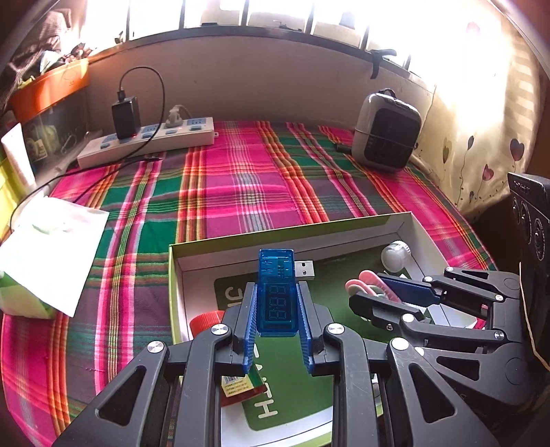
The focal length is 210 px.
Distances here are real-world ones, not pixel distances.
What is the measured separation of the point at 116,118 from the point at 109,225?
0.197 m

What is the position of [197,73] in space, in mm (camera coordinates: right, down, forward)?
(-167, -348, 339)

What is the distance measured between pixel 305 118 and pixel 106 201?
1.466 ft

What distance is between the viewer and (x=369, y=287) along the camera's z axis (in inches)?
5.55

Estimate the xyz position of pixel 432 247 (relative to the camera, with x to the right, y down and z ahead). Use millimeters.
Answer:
(166, 14, 178)

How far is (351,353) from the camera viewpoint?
0.063 meters

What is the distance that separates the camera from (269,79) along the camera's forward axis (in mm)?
375

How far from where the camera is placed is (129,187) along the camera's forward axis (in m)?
0.222

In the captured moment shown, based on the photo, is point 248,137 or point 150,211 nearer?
point 150,211

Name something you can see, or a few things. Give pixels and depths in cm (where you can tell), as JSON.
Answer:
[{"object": "plaid cloth", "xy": [240, 186], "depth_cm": 24.4}, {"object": "open green-and-white box", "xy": [173, 275], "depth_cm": 12.8}, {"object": "grey heater", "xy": [387, 133], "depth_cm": 28.3}, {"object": "power strip", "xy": [176, 140], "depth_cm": 28.3}, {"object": "clear blue USB meter", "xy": [276, 295]}, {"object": "clip", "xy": [367, 284], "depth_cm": 15.1}]

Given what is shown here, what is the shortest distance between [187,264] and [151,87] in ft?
1.472

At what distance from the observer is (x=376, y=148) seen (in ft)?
0.992

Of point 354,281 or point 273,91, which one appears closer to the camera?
point 354,281

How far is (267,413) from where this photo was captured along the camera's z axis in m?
0.099

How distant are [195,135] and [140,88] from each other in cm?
25.7

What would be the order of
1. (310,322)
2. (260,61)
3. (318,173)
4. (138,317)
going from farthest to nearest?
(260,61) > (318,173) > (138,317) > (310,322)

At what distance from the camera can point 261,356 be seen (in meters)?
0.127

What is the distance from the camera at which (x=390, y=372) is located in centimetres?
5.9
